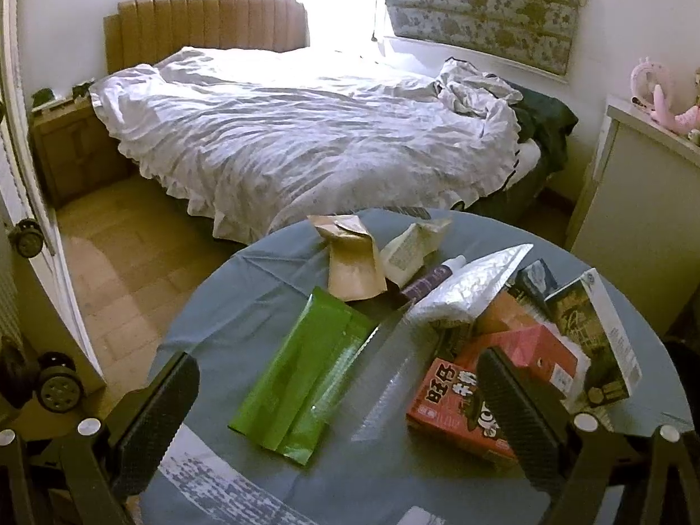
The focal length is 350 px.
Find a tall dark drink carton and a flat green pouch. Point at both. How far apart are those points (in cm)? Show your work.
Tall dark drink carton: pixel (593, 331), depth ≈ 23.3 cm
Flat green pouch: pixel (298, 376), depth ≈ 24.7 cm
Difference in the image plane ≈ 25.0 cm
Depth difference = 24.7 - 23.3 = 1.4 cm
Straight-line distance = √(difference in the image plane² + depth difference²) = √(25.0² + 1.4²) = 25.0 cm
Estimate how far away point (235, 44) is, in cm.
203.3
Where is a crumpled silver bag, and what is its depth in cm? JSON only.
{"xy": [468, 284], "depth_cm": 26.5}
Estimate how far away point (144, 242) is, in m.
1.24
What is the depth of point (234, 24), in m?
1.94
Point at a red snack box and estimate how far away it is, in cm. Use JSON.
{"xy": [457, 414], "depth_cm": 20.6}
